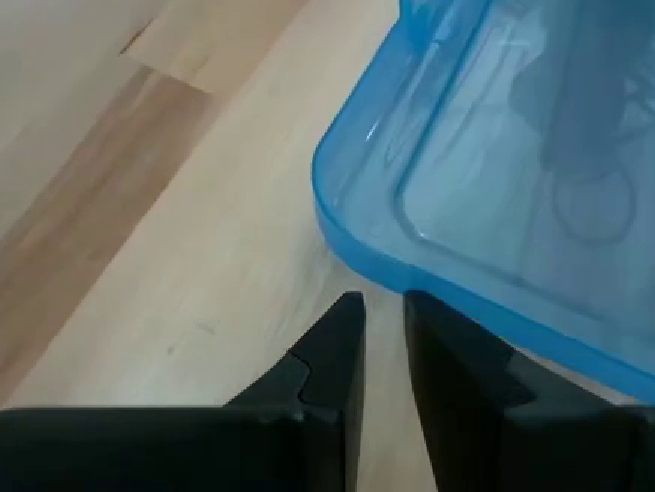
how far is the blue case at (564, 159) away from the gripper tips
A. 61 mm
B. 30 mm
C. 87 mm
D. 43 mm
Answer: C
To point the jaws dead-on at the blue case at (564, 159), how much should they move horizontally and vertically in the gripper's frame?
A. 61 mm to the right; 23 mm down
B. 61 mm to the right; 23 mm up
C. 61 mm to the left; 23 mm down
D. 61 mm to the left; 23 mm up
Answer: B
